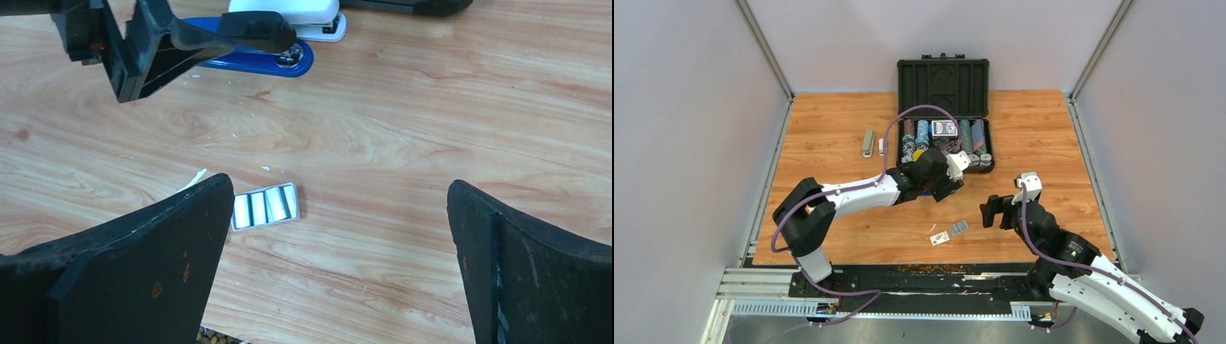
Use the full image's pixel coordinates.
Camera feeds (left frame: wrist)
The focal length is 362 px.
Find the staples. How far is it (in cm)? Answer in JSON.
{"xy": [264, 206], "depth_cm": 29.8}
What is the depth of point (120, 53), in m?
0.196
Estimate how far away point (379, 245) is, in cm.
28.5
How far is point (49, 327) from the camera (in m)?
0.062
